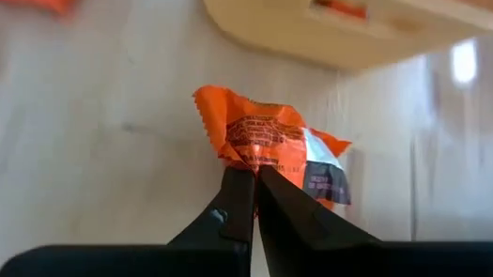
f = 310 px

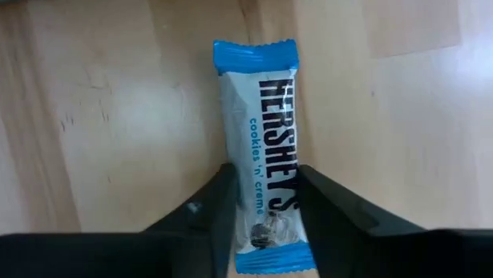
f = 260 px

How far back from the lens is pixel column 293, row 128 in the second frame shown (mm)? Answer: 86
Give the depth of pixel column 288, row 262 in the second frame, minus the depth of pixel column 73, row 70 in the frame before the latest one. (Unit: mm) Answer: -46
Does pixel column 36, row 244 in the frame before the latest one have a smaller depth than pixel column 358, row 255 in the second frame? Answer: No
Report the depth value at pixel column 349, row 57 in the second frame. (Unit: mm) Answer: 95
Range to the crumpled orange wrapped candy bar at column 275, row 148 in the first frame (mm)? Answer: 112
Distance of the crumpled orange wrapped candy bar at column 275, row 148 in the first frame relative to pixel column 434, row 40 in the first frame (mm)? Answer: 80
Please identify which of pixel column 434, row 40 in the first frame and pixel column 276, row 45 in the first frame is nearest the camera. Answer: pixel column 434, row 40 in the first frame
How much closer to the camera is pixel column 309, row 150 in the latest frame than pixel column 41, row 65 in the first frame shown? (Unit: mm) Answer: 34
